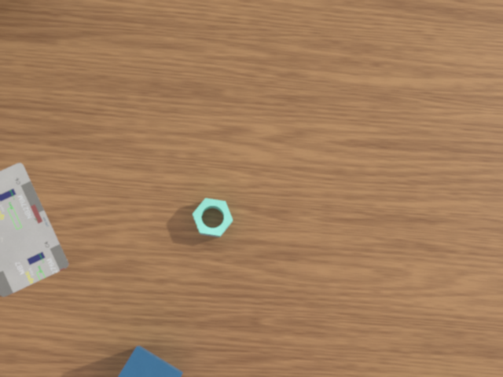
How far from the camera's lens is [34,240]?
2.469 feet

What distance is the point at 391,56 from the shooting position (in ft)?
2.584

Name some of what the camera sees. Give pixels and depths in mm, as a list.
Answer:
- nut [218,206]: 750 mm

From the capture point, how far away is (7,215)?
754mm

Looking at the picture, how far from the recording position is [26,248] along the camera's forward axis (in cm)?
75.1

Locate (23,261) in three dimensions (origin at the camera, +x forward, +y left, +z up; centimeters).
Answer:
(75.0, 16.6, -5.3)

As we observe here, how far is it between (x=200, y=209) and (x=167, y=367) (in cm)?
11.8

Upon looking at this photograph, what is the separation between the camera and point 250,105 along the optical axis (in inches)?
30.56

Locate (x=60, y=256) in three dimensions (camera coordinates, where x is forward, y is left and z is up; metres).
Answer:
(0.752, 0.140, -0.050)

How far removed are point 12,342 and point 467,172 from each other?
360mm

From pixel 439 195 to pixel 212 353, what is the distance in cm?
20.7

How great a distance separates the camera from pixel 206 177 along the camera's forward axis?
767mm

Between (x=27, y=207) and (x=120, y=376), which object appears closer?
(x=120, y=376)

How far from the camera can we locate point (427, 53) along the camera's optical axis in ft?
2.590

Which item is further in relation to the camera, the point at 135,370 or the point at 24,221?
the point at 24,221

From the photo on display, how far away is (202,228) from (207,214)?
0.71 inches

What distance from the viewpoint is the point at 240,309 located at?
75.4 cm
